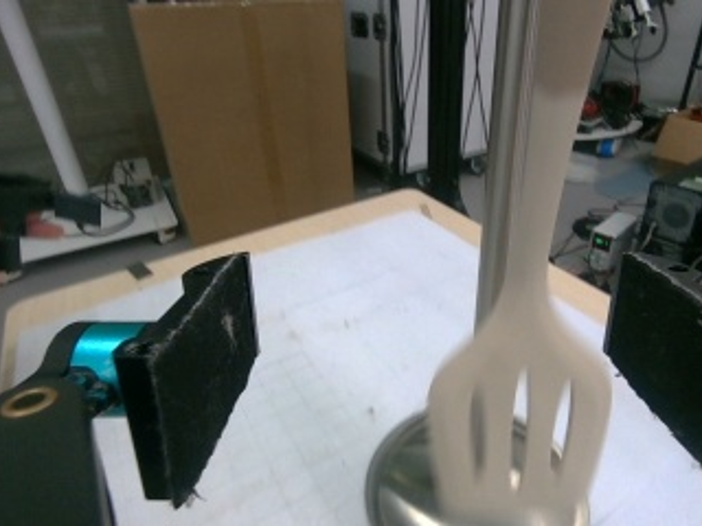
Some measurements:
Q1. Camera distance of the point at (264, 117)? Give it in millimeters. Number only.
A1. 1885

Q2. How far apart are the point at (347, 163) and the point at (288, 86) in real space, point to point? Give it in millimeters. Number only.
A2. 418

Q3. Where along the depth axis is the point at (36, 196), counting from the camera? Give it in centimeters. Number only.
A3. 40.5

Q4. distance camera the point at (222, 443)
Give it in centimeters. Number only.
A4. 37.5

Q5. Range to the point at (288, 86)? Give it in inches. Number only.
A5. 73.1

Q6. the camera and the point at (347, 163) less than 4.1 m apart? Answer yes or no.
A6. yes

